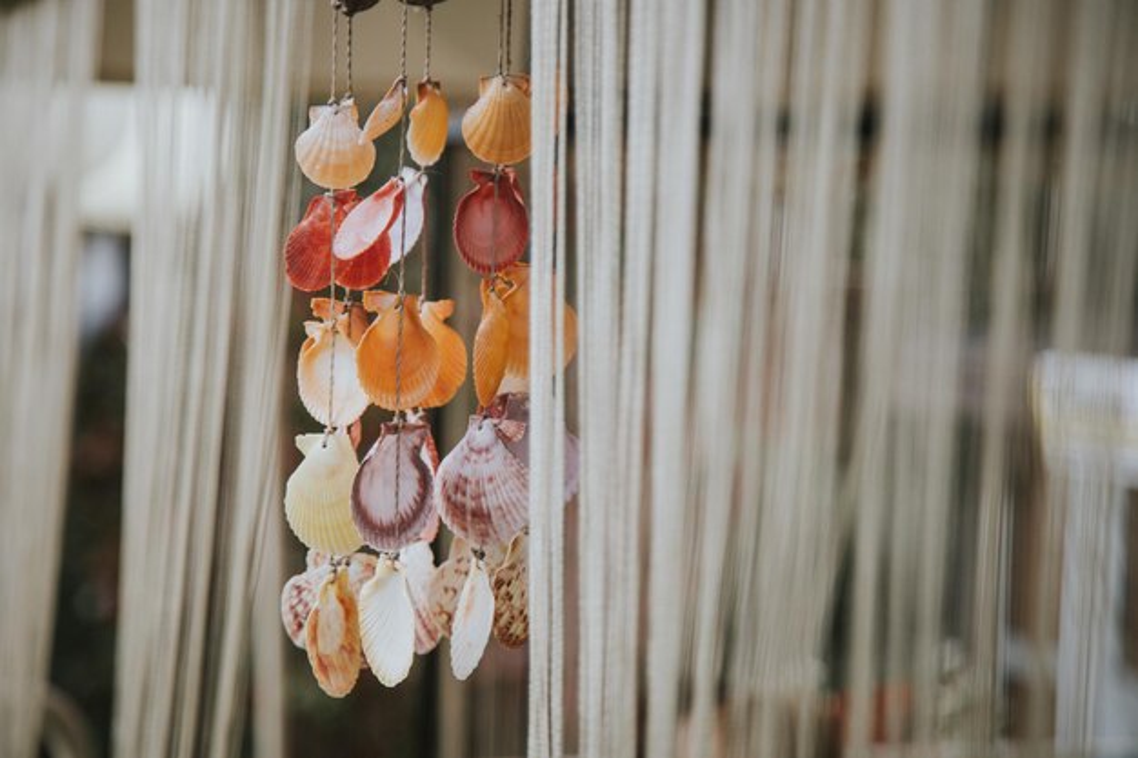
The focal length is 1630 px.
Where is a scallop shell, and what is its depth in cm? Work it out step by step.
Location: (335, 637)
Edge pixels: (335, 573), (335, 697)
Span in the image = 697 − 573 = 124 px
Physical span ≈ 4.9 cm
Distance = focal length × physical span / span in the image = 1630 × 4.9 / 124 = 64.4 cm
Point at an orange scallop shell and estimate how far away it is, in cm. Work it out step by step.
Location: (491, 348)
Edge pixels: (486, 404), (493, 293)
Span in the image = √((493 − 486)² + (404 − 293)²) = 111 px
Physical span ≈ 4.5 cm
Distance = focal length × physical span / span in the image = 1630 × 4.5 / 111 = 66.1 cm
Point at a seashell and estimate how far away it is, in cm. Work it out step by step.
Location: (484, 484)
Edge pixels: (480, 544), (488, 418)
Span in the image = √((488 − 480)² + (544 − 418)²) = 126 px
Physical span ≈ 5.0 cm
Distance = focal length × physical span / span in the image = 1630 × 5.0 / 126 = 64.7 cm
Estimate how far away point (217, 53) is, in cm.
73.5
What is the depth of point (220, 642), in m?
0.752
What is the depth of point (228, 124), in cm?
72.8
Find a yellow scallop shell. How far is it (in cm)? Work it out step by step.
Location: (389, 353)
Edge pixels: (388, 293), (404, 409)
Span in the image = √((404 − 388)² + (409 − 293)²) = 117 px
Physical span ≈ 4.6 cm
Distance = focal length × physical span / span in the image = 1630 × 4.6 / 117 = 64.1 cm
